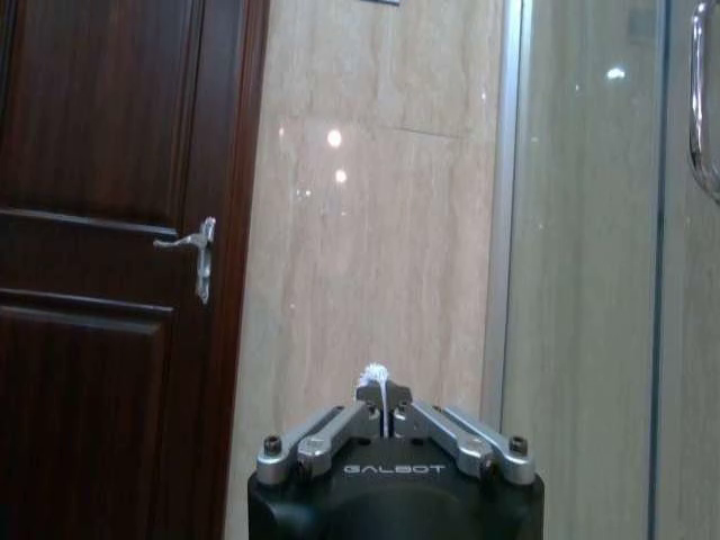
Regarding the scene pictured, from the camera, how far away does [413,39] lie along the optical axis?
2.573 ft

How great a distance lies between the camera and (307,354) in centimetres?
73.9

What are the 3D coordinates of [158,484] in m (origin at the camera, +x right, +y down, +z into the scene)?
(-0.467, 0.350, 0.813)

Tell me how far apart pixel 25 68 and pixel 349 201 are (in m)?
0.81

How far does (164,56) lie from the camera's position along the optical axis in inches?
33.72

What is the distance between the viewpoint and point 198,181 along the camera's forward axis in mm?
845

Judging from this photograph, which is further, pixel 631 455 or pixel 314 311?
pixel 314 311

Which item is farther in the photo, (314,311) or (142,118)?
(142,118)

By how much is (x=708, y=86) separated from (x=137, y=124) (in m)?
1.01

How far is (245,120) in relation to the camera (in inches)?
29.18

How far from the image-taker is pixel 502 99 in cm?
77.3

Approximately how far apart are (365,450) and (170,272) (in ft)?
2.73

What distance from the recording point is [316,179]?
0.76 metres

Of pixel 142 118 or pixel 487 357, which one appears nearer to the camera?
pixel 487 357

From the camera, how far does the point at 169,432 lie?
81.8 centimetres

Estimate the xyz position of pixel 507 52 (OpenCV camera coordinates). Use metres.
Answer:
(0.314, -0.368, 0.771)

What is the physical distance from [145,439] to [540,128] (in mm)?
993
